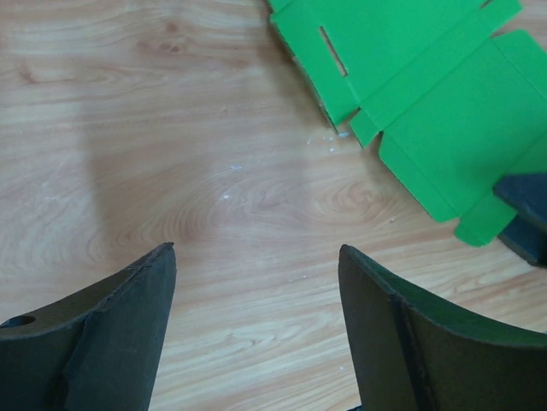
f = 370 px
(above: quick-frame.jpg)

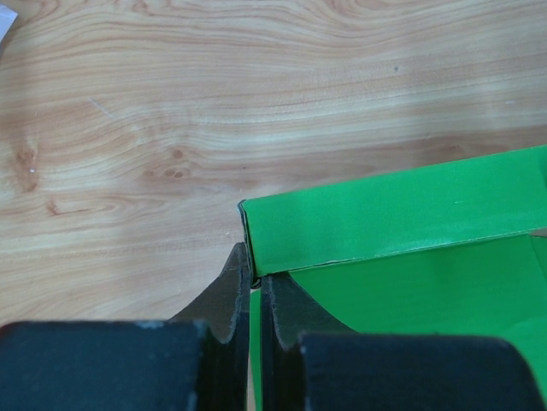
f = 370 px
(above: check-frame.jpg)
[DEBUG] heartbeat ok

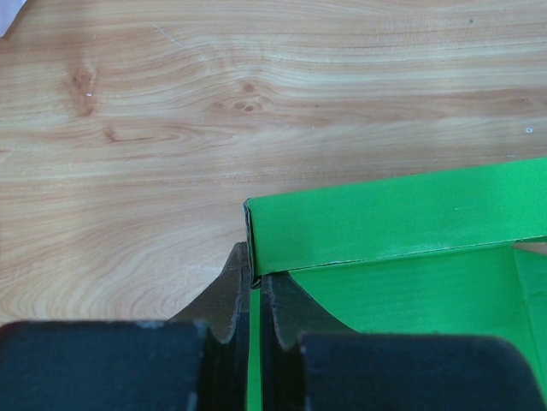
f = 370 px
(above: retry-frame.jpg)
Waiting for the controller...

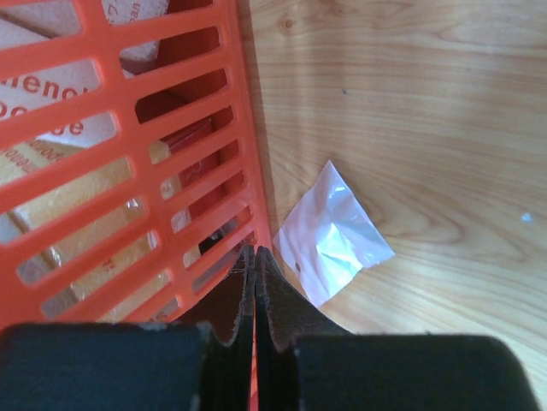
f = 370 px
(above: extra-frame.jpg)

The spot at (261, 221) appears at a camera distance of 184 mm.
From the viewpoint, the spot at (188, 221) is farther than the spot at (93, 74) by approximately 43 mm.
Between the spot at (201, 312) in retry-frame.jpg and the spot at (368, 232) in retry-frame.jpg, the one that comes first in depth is the spot at (201, 312) in retry-frame.jpg.
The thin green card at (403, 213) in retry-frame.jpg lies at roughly 109 mm from the camera.
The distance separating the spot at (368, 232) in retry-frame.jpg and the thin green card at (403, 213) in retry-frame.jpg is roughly 12 mm.
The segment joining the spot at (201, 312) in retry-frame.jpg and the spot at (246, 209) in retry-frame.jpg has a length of 40 mm.
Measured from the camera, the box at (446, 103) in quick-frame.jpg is 263 mm away.
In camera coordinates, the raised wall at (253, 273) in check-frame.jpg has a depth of 109 mm.
